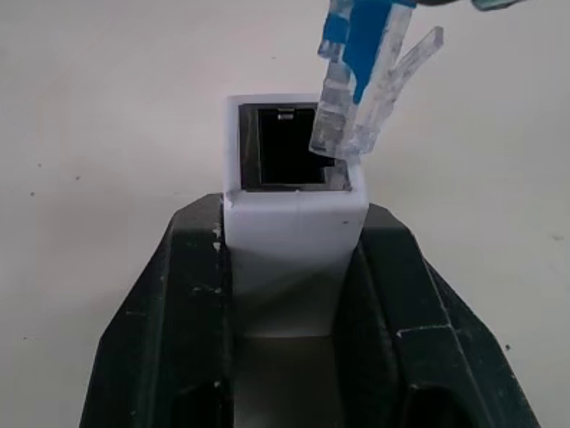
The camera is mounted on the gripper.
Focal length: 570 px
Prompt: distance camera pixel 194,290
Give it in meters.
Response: 0.067 meters

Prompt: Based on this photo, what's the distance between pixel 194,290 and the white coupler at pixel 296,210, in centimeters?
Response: 1.6 centimeters

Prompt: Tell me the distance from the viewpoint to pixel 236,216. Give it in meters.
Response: 0.071 meters

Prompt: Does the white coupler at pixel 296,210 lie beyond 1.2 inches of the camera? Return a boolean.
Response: True

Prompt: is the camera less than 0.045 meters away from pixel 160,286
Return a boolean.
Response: False

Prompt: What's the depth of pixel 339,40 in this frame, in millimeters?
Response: 63 millimeters

